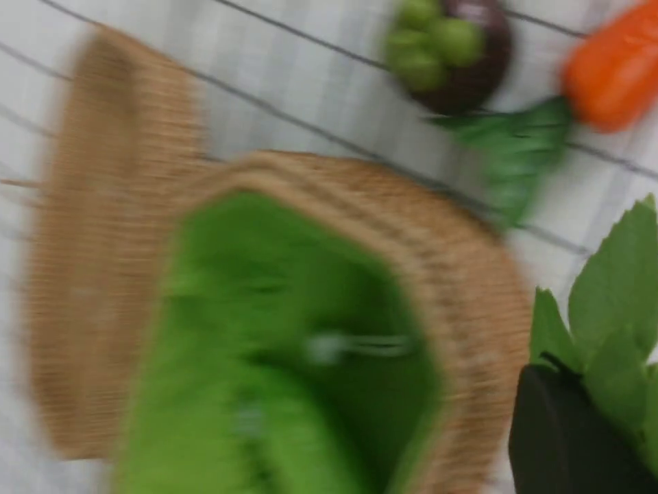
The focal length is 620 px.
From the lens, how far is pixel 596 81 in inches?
11.36

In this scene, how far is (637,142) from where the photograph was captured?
31.2 centimetres

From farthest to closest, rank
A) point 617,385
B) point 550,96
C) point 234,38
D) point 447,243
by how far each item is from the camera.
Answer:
point 234,38 → point 550,96 → point 447,243 → point 617,385

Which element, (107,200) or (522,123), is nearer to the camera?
(522,123)

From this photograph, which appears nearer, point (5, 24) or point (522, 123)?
point (522, 123)

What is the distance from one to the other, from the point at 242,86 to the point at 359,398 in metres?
0.232

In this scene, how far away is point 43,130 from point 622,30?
49.1 centimetres

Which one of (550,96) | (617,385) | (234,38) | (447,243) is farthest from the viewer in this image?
(234,38)

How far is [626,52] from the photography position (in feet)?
0.925

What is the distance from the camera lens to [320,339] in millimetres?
382

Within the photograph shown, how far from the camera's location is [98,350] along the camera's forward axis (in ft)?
1.611

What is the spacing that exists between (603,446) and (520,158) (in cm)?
24.5

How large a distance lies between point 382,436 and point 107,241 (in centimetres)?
26.2

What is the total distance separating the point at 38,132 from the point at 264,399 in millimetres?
365

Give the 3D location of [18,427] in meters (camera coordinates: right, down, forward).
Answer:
(-0.328, 0.191, 0.652)

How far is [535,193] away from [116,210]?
0.313 metres

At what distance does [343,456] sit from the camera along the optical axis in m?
0.381

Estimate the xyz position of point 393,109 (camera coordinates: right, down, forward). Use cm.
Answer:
(4.0, -8.4, 38.2)

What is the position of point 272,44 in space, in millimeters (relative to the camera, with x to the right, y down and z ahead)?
(-39, -139, 427)

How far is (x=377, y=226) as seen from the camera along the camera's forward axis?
0.860 ft

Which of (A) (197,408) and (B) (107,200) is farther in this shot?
(B) (107,200)

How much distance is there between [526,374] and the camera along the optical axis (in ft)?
0.368

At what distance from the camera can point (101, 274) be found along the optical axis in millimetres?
491
